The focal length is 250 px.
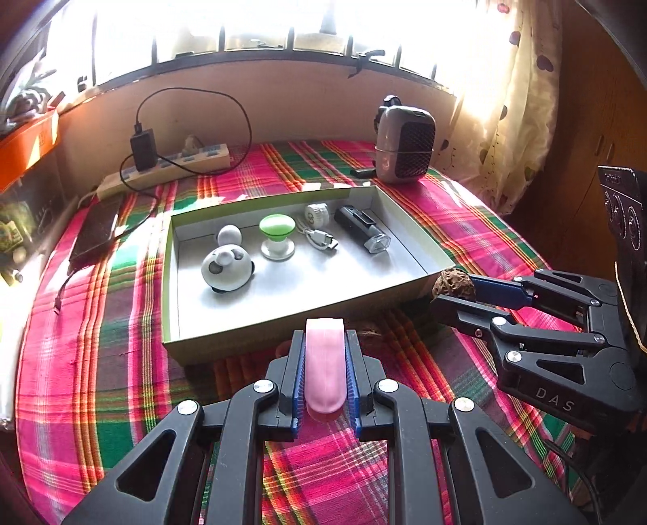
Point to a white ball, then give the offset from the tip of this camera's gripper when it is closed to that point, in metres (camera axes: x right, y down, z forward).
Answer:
(229, 234), offset (-0.086, -0.071, 0.087)

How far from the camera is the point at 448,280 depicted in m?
0.141

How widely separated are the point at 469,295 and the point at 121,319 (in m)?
0.271

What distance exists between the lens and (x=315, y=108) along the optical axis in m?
0.468

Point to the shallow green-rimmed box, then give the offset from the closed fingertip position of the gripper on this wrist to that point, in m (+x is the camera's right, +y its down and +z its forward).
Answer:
(409, 253), offset (0.094, -0.058, 0.132)

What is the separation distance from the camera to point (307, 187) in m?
0.334

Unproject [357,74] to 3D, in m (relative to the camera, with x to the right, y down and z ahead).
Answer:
(0.078, -0.456, 0.431)

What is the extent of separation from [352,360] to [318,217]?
0.184 m

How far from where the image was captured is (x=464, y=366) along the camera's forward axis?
0.174 m

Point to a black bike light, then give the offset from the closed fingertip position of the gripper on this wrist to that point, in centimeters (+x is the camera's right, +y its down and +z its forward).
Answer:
(362, 232), offset (4.0, -7.7, 11.8)

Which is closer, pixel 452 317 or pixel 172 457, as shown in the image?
pixel 172 457

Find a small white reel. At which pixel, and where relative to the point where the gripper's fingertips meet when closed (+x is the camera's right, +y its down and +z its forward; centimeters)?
[316, 213], offset (-0.7, -9.7, 11.9)

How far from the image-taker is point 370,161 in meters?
0.459

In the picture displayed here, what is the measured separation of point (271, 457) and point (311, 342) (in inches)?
3.44

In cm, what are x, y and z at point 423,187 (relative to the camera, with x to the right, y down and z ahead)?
(18.0, -15.7, 40.4)

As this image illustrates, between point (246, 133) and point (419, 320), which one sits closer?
point (419, 320)

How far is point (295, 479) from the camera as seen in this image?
4.38 inches

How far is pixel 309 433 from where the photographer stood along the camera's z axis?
134mm

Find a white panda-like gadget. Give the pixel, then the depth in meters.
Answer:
(227,269), 0.196 meters

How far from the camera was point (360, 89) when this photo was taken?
461 mm

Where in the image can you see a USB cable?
(322, 238)

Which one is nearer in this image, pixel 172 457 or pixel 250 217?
pixel 172 457

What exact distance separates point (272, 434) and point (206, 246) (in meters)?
0.213
